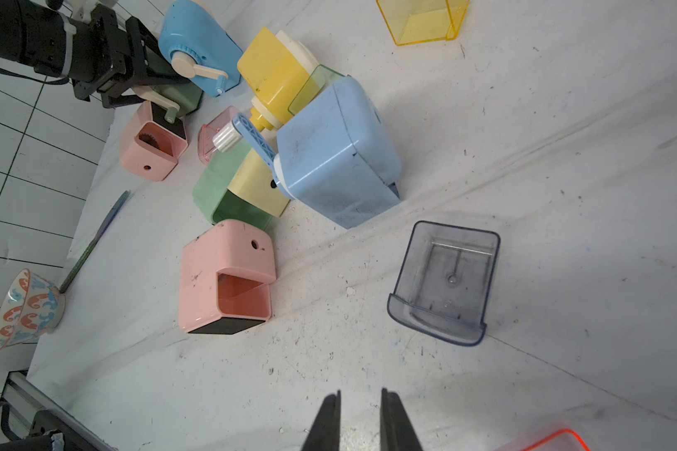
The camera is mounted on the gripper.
quick check: the sharpeners located at (x=225, y=277) left or right of the tool tip -> left
Tell me how much farther the gripper must advance to line up with the smoky translucent squarish tray located at (x=447, y=277). [mm] A rough figure will do. -> 96
How far past the fingertips, in the pointing direction, is the sharpeners located at (x=225, y=277) in mm? A rough figure will do. -> 125
Give the lateral move that would center the gripper on the smoky translucent squarish tray located at (x=447, y=277). [mm] A rough figure will do. Count right as positive. -> +57
